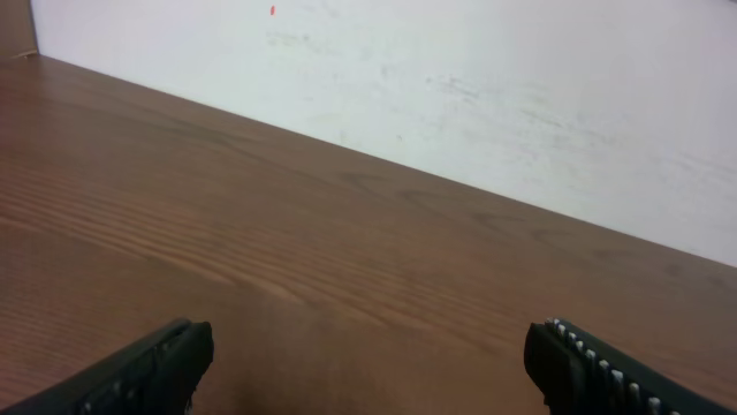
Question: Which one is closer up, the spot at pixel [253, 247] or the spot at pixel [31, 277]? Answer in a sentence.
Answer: The spot at pixel [31, 277] is closer to the camera.

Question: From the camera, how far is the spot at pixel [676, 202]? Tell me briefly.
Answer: Approximately 62.2 centimeters.

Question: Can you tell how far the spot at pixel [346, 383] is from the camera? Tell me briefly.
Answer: Approximately 26.8 centimeters.

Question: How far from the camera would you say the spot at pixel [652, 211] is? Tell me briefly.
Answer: 63.2 centimeters, roughly.

